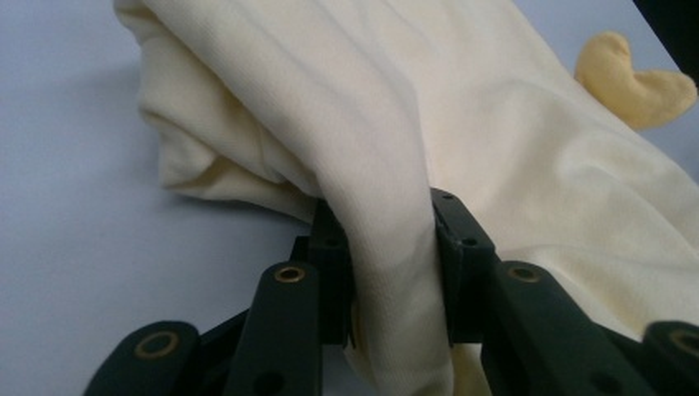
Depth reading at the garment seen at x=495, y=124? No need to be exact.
About 0.11 meters.
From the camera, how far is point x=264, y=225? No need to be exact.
Estimated at 0.09 meters.
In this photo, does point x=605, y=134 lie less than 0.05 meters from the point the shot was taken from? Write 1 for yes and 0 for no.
0
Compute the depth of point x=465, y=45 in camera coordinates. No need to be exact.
Depth: 0.13 meters.
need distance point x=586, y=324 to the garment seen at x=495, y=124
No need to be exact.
They're about 0.07 meters apart.
